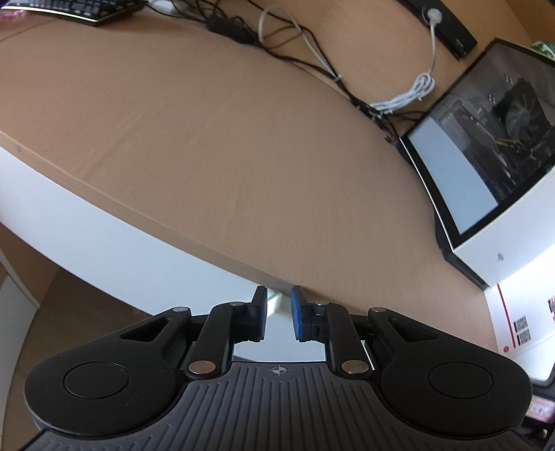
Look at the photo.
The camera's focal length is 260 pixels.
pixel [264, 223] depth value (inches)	6.9
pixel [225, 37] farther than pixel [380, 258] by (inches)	7.0
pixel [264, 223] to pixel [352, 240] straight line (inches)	3.4
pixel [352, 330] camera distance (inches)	3.2
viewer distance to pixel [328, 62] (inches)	19.6
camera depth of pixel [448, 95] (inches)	16.8
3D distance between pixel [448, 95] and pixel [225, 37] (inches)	18.9
